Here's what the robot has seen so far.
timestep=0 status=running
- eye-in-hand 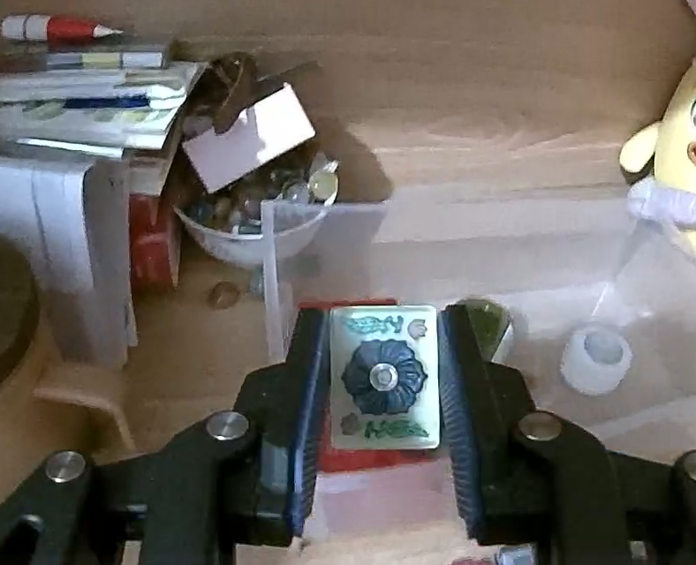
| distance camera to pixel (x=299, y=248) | 30.8 centimeters. |
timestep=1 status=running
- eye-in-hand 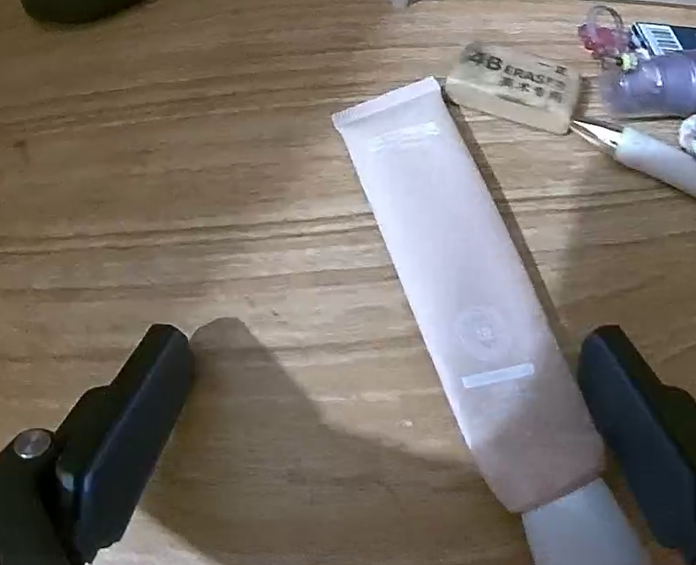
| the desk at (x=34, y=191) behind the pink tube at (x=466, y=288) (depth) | 2.9 centimeters. |
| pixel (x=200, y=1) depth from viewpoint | 19.5 centimeters. |
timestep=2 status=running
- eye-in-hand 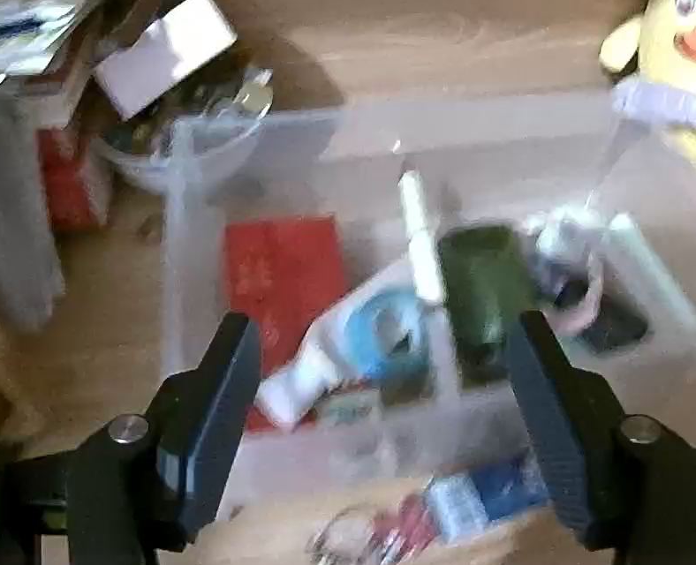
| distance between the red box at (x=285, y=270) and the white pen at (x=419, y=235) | 6.4 centimeters. |
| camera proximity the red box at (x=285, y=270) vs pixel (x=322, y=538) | Pixel (x=322, y=538). |
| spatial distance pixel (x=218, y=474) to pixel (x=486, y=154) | 24.8 centimeters. |
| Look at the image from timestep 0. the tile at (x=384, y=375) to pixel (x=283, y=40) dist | 28.8 centimeters. |
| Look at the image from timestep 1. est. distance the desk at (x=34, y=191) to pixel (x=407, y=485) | 14.1 centimeters. |
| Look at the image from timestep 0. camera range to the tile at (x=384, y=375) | 11.7 centimeters. |
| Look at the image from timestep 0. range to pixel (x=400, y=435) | 12.0 centimeters. |
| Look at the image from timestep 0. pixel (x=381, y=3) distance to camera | 32.8 centimeters. |
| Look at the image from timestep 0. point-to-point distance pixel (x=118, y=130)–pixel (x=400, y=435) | 18.6 centimeters. |
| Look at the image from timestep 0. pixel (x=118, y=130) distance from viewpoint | 22.4 centimeters. |
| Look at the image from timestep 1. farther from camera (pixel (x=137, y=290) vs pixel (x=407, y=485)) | Pixel (x=137, y=290). |
